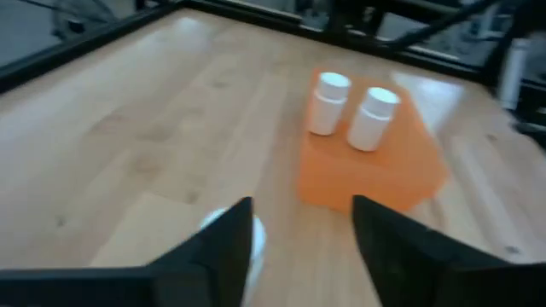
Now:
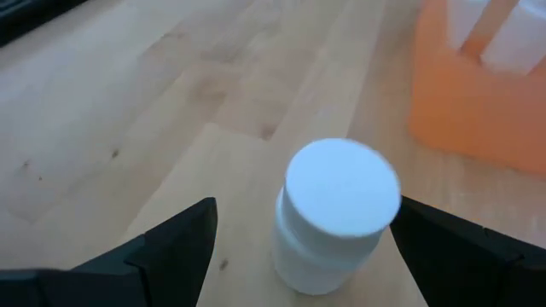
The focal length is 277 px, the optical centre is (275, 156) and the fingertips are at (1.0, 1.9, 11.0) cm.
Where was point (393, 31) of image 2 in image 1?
[291, 113]
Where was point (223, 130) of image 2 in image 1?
[157, 198]
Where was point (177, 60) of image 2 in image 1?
[117, 140]
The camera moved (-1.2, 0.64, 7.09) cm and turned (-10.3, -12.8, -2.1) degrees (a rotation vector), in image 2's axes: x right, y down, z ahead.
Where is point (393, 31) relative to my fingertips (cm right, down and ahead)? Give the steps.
Match in image 1: (291, 113)
Lens distortion: small
Without the rotation = (291, 113) rotated by (10.3, 12.8, 2.1) degrees = (360, 59)
Parallax in x = 360 - 393 = -33 px
Pixels from centre = 360 - 275 = 85 px
Depth = (focal length * move right - pixels from centre * move ahead) / parallax = (277 * (-1.2) - 85 * 7.09) / (-33) = (-332.4 - 602.65) / (-33) = -935.05 / (-33) = 28.3 cm
Right of the camera: about 12.2 cm
Down from the camera: about -12.9 cm
From the fingertips = (right, down, depth) - fingertips = (12.2, -12.9, 28.3) - (1.0, 1.9, 11.0) = (11.2, -14.8, 17.3) cm
Is that point where the fingertips would close? no
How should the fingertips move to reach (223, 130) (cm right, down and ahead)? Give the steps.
Match in image 1: (157, 198)
Lens distortion: small
Without the rotation = (157, 198) rotated by (10.3, 12.8, 2.1) degrees = (225, 144)
Parallax in y = 144 - 130 = 14 px
Pixels from centre = 144 - 156 = -12 px
Depth = (focal length * move down - pixels from centre * move ahead) / parallax = (277 * 0.64 - (-12) * 7.09) / 14 = (177.28 - (-85.08)) / 14 = 262.36 / 14 = 18.7 cm
Right of the camera = (x - centre x) * depth / focal length = (223 - 275) * 18.7 / 277 = -3.5 cm
Down from the camera = (y - centre y) * depth / focal length = (130 - 156) * 18.7 / 277 = -1.8 cm
From the fingertips = (right, down, depth) - fingertips = (-3.5, -1.8, 18.7) - (1.0, 1.9, 11.0) = (-4.5, -3.7, 7.7) cm
Is that point where the fingertips would close? no
